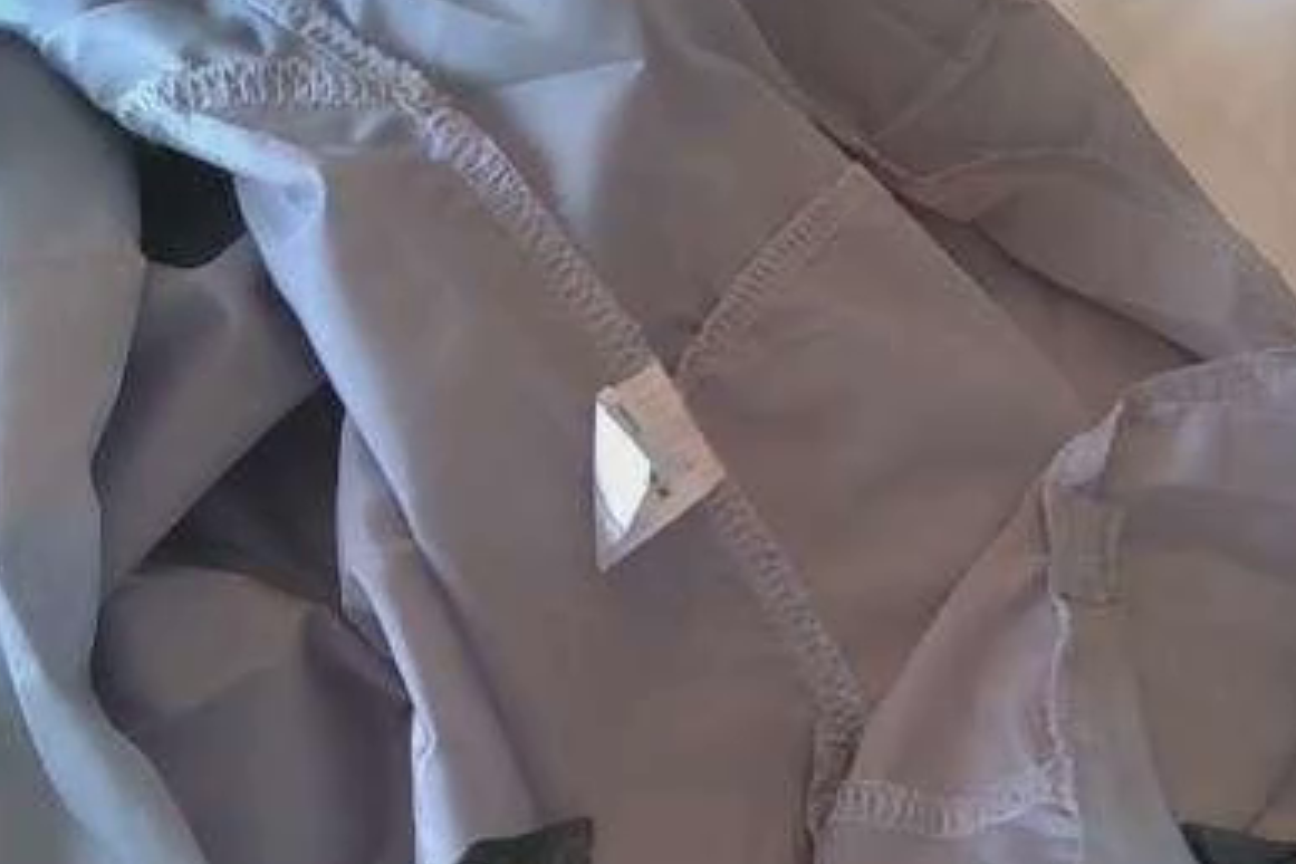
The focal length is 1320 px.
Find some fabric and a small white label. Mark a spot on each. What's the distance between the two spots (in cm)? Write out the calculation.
Fabric: at (192, 607), depth ≈ 23.1 cm
Small white label: at (654, 463), depth ≈ 23.7 cm
Difference in the image plane ≈ 8.5 cm
Depth difference = 23.7 - 23.1 = 0.6 cm
Total distance = √(difference in the image plane² + depth difference²) = √(8.5² + 0.6²) = 8.5 cm
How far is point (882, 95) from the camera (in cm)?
35.4
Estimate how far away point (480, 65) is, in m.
0.257
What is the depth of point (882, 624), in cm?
27.4
